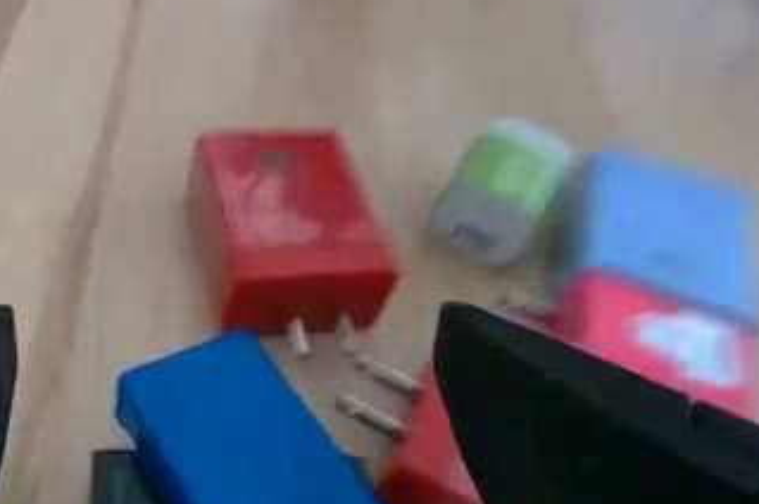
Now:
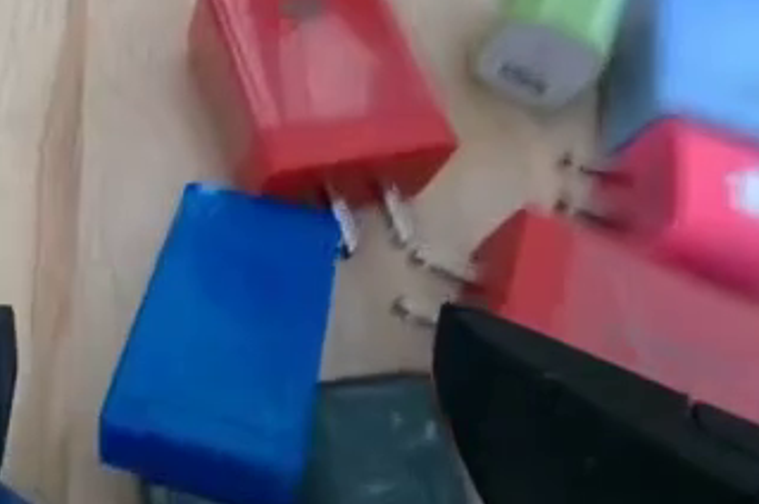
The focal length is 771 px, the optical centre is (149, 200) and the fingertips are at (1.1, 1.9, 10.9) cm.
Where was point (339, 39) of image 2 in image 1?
[307, 185]
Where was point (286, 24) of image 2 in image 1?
[264, 170]
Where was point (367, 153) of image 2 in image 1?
[321, 272]
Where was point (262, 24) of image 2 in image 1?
[243, 168]
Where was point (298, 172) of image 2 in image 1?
[261, 282]
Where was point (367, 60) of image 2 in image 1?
[329, 202]
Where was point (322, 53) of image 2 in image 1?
[292, 194]
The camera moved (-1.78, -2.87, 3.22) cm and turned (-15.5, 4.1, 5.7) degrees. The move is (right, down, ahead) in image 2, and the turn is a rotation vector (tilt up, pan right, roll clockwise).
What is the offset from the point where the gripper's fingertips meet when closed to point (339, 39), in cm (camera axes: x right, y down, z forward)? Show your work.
Match in image 1: (307, 185)
Lens distortion: small
Corrected for the turn = (307, 185) rotated by (15.5, -4.1, -5.7) degrees = (243, -42)
Disparity in x = 243 - 339 = -96 px
Pixels from centre = 243 - 149 = 94 px
Depth = (focal length * move right - pixels from centre * move ahead) / disparity = (771 * (-1.78) - 94 * 3.22) / (-96) = (-1372.38 - 302.68) / (-96) = -1675.06 / (-96) = 17.4 cm
Right of the camera = (x - centre x) * depth / focal length = (339 - 149) * 17.4 / 771 = 4.3 cm
Down from the camera = (y - centre y) * depth / focal length = (39 - 200) * 17.4 / 771 = -3.6 cm
Offset = (right, down, depth) - fingertips = (4.3, -3.6, 17.4) - (1.1, 1.9, 10.9) = (3.2, -5.5, 6.5) cm
Between the fingers? no
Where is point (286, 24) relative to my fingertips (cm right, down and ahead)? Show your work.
Match in image 1: (264, 170)
Lens distortion: small
Corrected for the turn = (264, 170) rotated by (15.5, -4.1, -5.7) degrees = (198, -54)
Disparity in x = 198 - 286 = -88 px
Pixels from centre = 198 - 149 = 49 px
Depth = (focal length * move right - pixels from centre * move ahead) / disparity = (771 * (-1.78) - 49 * 3.22) / (-88) = (-1372.38 - 157.78) / (-88) = -1530.16 / (-88) = 17.4 cm
Right of the camera = (x - centre x) * depth / focal length = (286 - 149) * 17.4 / 771 = 3.1 cm
Down from the camera = (y - centre y) * depth / focal length = (24 - 200) * 17.4 / 771 = -4.0 cm
Offset = (right, down, depth) - fingertips = (3.1, -4.0, 17.4) - (1.1, 1.9, 10.9) = (2.0, -5.9, 6.5) cm
Between the fingers? no
